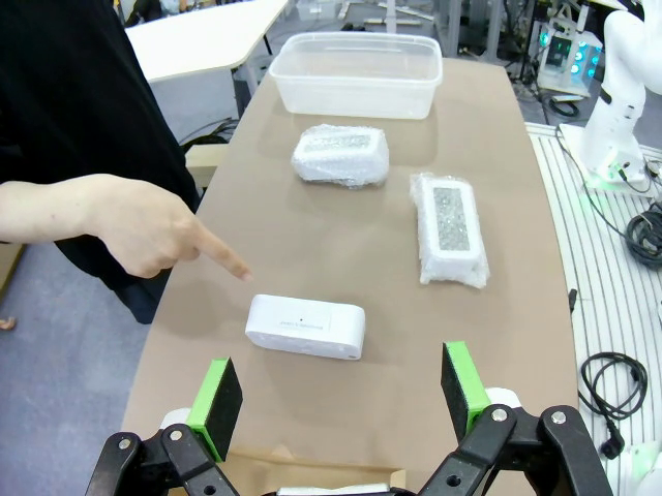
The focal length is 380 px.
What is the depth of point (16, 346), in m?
1.454
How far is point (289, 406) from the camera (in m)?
0.429
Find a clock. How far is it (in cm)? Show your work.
Location: (306, 326)
Opposite edges: (247, 319), (364, 334)
Apparent size = sqrt((364 - 247)**2 + (334 - 319)**2) = 118 px
Actual size ~ 13.4 cm
Distance = focal length * actual size / apparent size = 380 * 13.4 / 118 = 43.2 cm
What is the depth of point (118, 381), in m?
1.367
